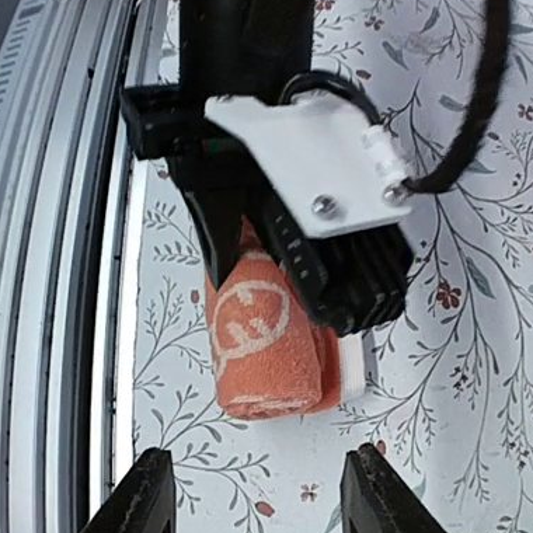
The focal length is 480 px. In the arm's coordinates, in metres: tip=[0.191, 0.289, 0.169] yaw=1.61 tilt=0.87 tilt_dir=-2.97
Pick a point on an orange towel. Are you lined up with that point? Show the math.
Orange towel: pixel (282, 366)
Spot straight below the gripper: (304, 440)
Offset right in the image ≈ -0.005 m
Offset up in the image ≈ 0.034 m
Image right, in the arm's axes = (cos(yaw), sin(yaw)) = (cos(1.61), sin(1.61)) = (-0.039, 0.999)
Image up, in the arm's axes = (-sin(yaw), cos(yaw)) = (-0.999, -0.039)
Move = offset right · image right + offset up · image up = -0.005 · (-0.039, 0.999) + 0.034 · (-0.999, -0.039) = (-0.034, -0.006) m
Goal = tip + move = (0.191, 0.289) + (-0.034, -0.006) = (0.157, 0.283) m
Distance to move = √((-0.034)² + (-0.006)²) = 0.035 m
Lined up (within 0.02 m)? 0.035 ≥ 0.02, so no
